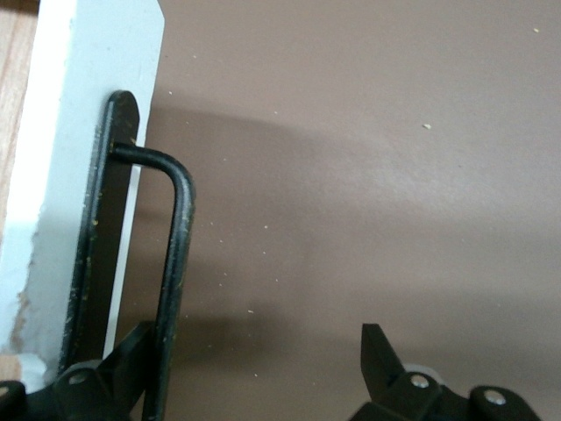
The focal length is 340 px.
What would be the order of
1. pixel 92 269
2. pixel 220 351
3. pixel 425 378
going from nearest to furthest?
pixel 425 378 → pixel 92 269 → pixel 220 351

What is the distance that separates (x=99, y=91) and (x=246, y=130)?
157mm

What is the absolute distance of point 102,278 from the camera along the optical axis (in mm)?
140

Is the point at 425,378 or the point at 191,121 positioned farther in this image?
the point at 191,121

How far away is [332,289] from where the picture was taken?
0.283 metres

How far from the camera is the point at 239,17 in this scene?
0.934 ft

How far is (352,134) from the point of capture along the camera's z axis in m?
0.288

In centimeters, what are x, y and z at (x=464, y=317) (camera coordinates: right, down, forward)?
(15.5, 8.8, 28.9)

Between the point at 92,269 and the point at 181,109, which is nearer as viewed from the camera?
the point at 92,269

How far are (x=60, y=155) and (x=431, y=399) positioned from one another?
142 millimetres

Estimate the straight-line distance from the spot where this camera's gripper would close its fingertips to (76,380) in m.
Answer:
0.081

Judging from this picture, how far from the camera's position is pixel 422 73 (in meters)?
0.292

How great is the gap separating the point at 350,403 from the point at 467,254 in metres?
0.161

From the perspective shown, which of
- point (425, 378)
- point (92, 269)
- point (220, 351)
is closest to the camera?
point (425, 378)

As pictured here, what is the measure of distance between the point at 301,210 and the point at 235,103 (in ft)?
0.345

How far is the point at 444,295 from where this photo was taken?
0.289 metres

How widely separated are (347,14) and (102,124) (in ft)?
0.792

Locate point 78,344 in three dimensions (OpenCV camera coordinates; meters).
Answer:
(-0.078, 0.050, 0.129)

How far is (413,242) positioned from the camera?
0.946ft

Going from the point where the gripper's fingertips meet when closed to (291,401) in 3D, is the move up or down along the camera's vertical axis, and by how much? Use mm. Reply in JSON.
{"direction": "down", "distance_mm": 92}

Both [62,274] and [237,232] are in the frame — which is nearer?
[62,274]

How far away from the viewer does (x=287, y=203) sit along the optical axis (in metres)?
0.283

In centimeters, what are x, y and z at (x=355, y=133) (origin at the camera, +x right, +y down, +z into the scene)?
(6.1, -6.8, 28.8)

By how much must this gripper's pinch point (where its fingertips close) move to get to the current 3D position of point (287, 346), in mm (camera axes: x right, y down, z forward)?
(14, 47, 116)

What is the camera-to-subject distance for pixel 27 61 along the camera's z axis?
0.197 meters

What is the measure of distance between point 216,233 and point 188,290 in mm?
52

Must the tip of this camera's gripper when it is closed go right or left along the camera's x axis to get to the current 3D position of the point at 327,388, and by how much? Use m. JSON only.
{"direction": "right", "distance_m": 0.047}
